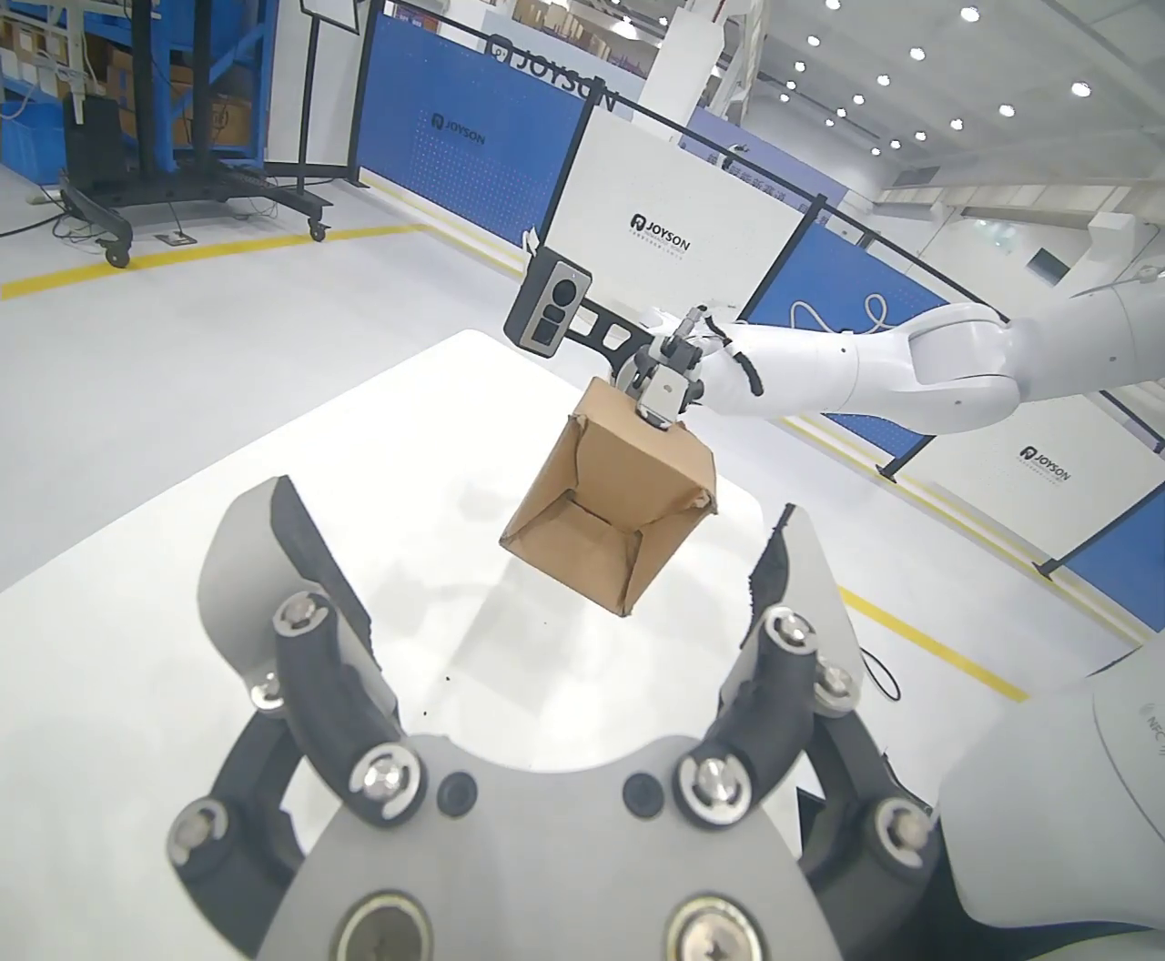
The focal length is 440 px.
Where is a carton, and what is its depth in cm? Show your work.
Pixel: (629, 492)
Endpoints: (546, 459), (684, 540)
Span in pixels = sqrt((684 - 546)^2 + (540 - 459)^2) = 160 px
Physical span ≈ 7.4 cm
Distance = focal length * physical span / span in pixels = 440 * 7.4 / 160 = 20.4 cm
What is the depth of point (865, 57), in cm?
418.5
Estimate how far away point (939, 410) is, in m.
0.404
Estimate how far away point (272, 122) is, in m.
2.311
